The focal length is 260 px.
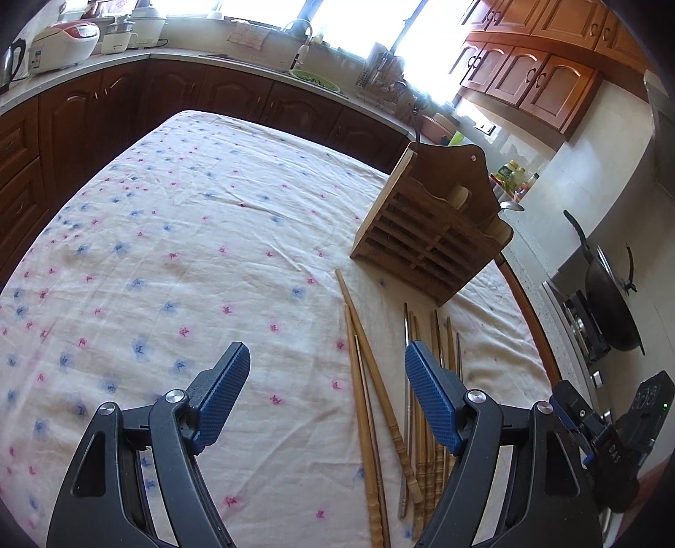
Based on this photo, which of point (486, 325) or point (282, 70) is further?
point (282, 70)

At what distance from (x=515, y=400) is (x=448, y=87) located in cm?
213.1

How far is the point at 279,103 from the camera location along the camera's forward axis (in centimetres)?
102.7

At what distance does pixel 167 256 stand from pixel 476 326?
0.388 m

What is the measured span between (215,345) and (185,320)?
0.030 meters

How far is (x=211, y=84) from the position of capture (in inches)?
35.57

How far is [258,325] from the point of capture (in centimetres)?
19.4

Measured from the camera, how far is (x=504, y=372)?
28.8 cm

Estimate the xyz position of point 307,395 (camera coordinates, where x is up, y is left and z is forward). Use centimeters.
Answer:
(-8.5, 1.2, 17.3)

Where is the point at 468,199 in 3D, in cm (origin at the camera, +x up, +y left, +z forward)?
(7.8, -14.4, 22.5)

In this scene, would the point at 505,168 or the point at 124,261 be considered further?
the point at 505,168

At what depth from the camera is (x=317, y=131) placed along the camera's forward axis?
3.783ft

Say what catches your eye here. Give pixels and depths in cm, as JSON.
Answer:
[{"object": "holder", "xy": [430, 236], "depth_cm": 26.1}, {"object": "tablecloth", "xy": [168, 236], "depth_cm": 20.6}, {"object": "chopsticks", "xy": [361, 407], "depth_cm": 18.0}]

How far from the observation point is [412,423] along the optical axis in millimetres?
188

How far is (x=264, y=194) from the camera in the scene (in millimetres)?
309

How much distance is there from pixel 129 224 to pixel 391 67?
1637mm

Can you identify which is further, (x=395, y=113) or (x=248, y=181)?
(x=395, y=113)

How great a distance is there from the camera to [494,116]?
119.8cm
